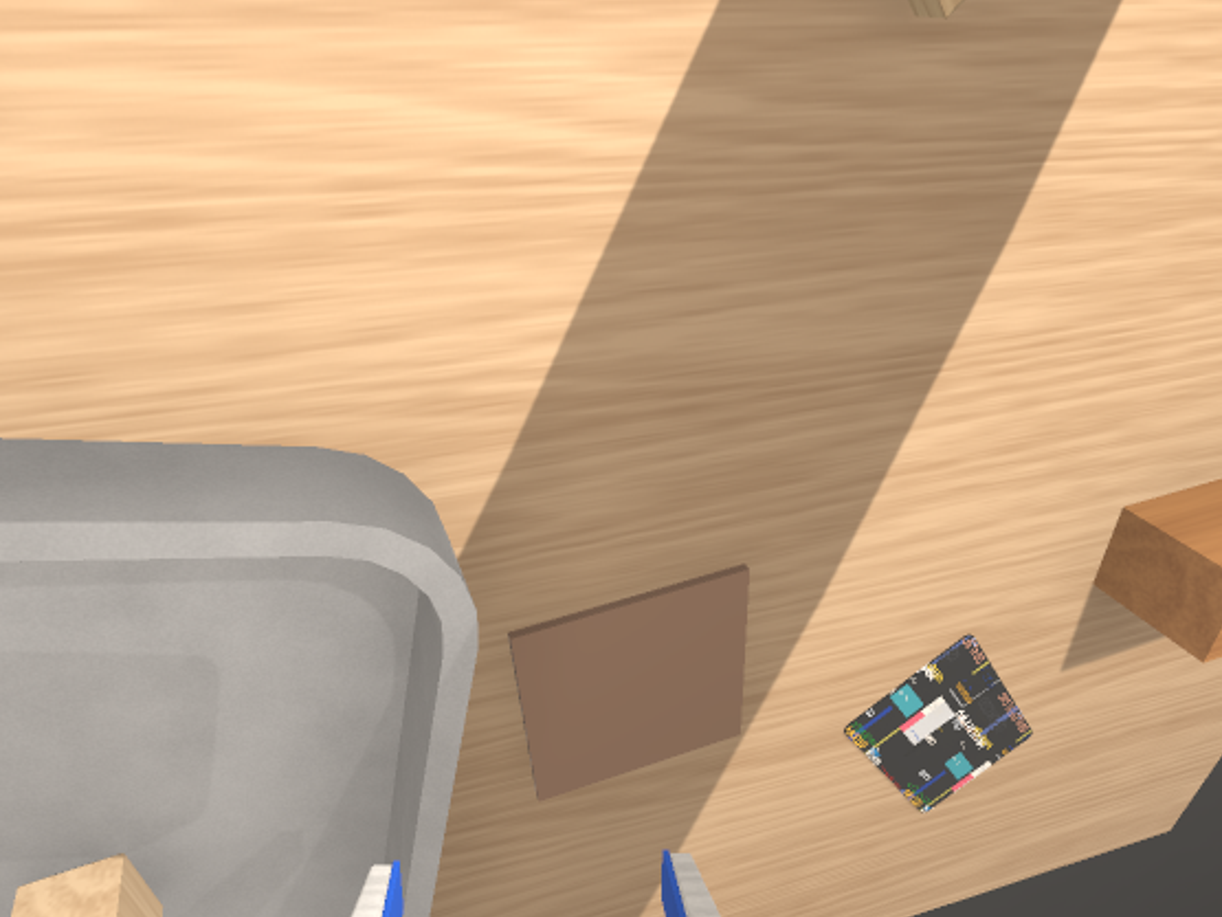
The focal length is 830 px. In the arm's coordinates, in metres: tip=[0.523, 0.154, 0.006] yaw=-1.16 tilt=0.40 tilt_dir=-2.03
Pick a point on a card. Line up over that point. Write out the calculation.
Card: at (941, 726)
Where the gripper would land: (448, 628)
Error right in the picture ~ 0.177 m
Error up in the picture ~ -0.095 m
Picture right, in the arm's axes = (cos(yaw), sin(yaw)) = (cos(-1.16), sin(-1.16)) = (0.399, -0.917)
Picture up, in the arm's axes = (-sin(yaw), cos(yaw)) = (0.917, 0.399)
Move = error right * picture right + error up * picture up = 0.177 * (0.399, -0.917) + (-0.095) * (0.917, 0.399) = (-0.016, -0.200) m
New position = tip + move = (0.523, 0.154) + (-0.016, -0.200) = (0.507, -0.046) m
Distance to move = sqrt((-0.016)**2 + (-0.200)**2) = 0.201 m
Already lined up (within 0.02 m)? 0.201 >= 0.02, so no
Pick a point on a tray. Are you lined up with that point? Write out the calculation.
Tray: at (82, 757)
Where the gripper would land: (448, 628)
Error right in the picture ~ -0.088 m
Error up in the picture ~ -0.013 m
Picture right, in the arm's axes = (cos(yaw), sin(yaw)) = (cos(-1.16), sin(-1.16)) = (0.399, -0.917)
Picture up, in the arm's axes = (-sin(yaw), cos(yaw)) = (0.917, 0.399)
Move = error right * picture right + error up * picture up = -0.088 * (0.399, -0.917) + (-0.013) * (0.917, 0.399) = (-0.047, 0.076) m
New position = tip + move = (0.523, 0.154) + (-0.047, 0.076) = (0.476, 0.230) m
Distance to move = sqrt((-0.047)**2 + 0.076**2) = 0.089 m
Lined up (within 0.02 m)? 0.089 >= 0.02, so no
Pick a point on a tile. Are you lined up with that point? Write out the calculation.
Tile: at (631, 680)
Where the gripper would land: (448, 628)
Error right in the picture ~ 0.050 m
Error up in the picture ~ -0.030 m
Picture right, in the arm's axes = (cos(yaw), sin(yaw)) = (cos(-1.16), sin(-1.16)) = (0.399, -0.917)
Picture up, in the arm's axes = (-sin(yaw), cos(yaw)) = (0.917, 0.399)
Move = error right * picture right + error up * picture up = 0.050 * (0.399, -0.917) + (-0.030) * (0.917, 0.399) = (-0.008, -0.058) m
New position = tip + move = (0.523, 0.154) + (-0.008, -0.058) = (0.515, 0.096) m
Distance to move = sqrt((-0.008)**2 + (-0.058)**2) = 0.059 m
Lined up (within 0.02 m)? 0.059 >= 0.02, so no
